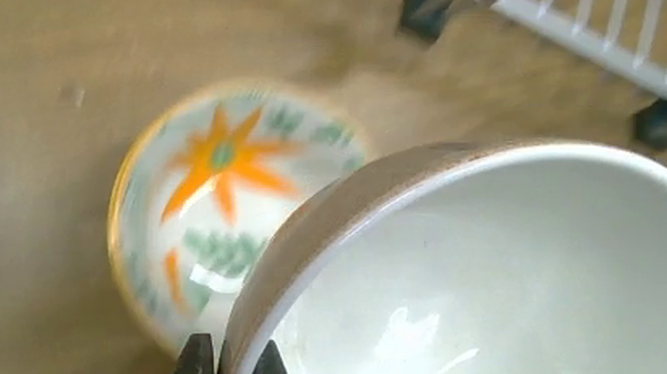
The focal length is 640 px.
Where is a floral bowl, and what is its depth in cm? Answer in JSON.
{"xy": [216, 174], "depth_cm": 29.6}
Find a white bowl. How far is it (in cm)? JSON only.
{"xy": [514, 310], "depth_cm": 17.1}
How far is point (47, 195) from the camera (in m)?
0.29
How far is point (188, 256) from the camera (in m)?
0.29
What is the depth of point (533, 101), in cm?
38.1
